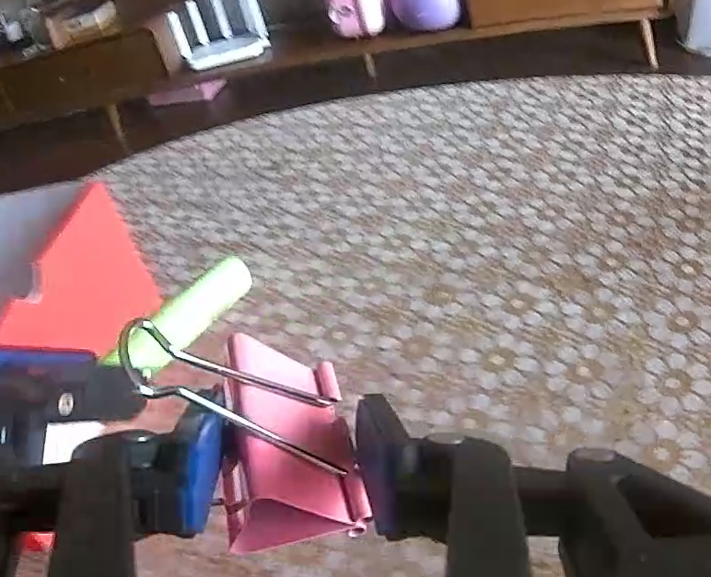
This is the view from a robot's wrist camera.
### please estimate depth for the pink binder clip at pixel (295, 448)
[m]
0.132 metres

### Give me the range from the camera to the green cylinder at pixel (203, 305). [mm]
244 millimetres

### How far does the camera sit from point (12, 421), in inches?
5.5 inches

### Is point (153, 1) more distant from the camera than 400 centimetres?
nope

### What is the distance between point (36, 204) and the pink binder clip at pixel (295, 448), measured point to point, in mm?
366 millimetres

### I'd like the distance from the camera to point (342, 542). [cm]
30.5 centimetres

